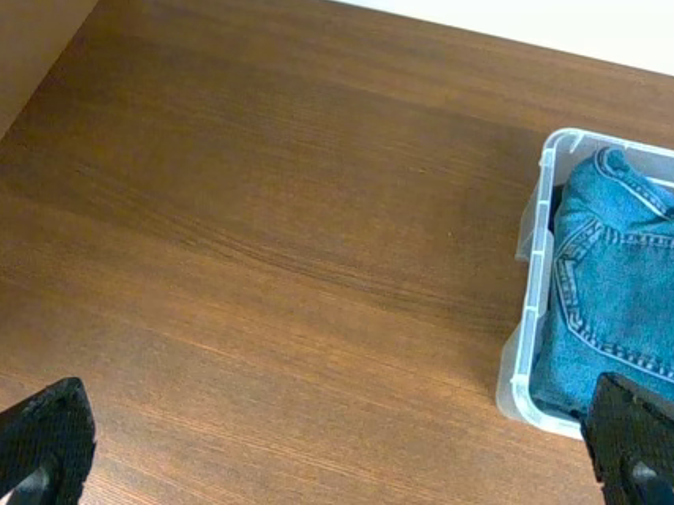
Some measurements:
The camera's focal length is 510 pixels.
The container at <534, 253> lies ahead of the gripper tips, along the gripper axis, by 31 centimeters.
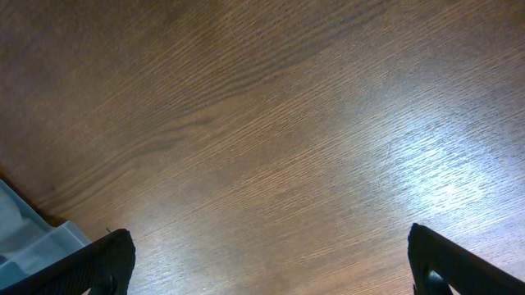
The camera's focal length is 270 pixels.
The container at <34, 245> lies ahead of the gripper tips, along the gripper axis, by 16 centimeters.
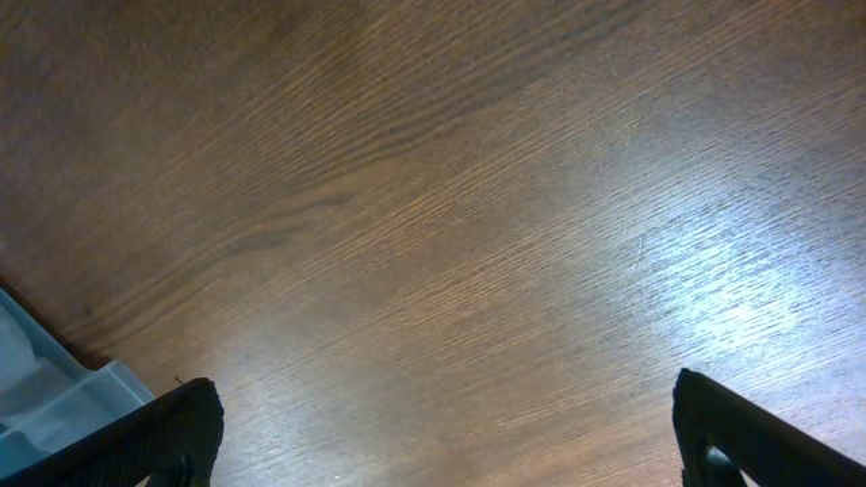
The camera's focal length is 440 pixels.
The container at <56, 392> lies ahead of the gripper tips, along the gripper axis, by 15 centimeters.
